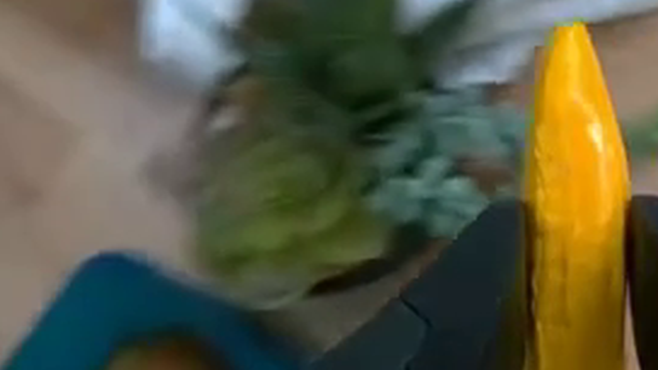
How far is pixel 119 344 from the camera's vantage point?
32.5 centimetres

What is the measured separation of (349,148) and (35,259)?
208 mm

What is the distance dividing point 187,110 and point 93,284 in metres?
0.115

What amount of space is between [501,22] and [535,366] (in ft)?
0.754

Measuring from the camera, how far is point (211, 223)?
27.8cm

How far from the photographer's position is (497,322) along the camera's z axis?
70 mm

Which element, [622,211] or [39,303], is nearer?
[622,211]

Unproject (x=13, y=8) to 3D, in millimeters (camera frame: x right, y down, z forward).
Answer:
(-166, -98, 464)

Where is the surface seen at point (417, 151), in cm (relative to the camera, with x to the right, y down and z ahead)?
(3.0, -1.1, 26.6)

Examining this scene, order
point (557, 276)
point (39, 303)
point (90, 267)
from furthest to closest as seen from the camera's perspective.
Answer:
1. point (39, 303)
2. point (90, 267)
3. point (557, 276)

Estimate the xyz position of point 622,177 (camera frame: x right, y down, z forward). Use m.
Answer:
(0.039, -0.001, 0.099)

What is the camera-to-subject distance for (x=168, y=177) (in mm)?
393

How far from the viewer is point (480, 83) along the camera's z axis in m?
0.321

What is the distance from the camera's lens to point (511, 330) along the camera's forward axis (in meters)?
0.079

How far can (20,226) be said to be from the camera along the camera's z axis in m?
0.421

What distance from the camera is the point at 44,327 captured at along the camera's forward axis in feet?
1.014

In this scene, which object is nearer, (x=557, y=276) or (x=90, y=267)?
(x=557, y=276)

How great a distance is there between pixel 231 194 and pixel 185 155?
0.402 feet

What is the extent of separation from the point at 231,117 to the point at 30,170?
16.3 centimetres

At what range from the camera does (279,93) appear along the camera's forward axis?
0.906 ft

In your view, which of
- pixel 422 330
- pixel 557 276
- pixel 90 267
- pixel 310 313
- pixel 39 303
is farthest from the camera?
pixel 39 303

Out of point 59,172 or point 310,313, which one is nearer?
point 310,313
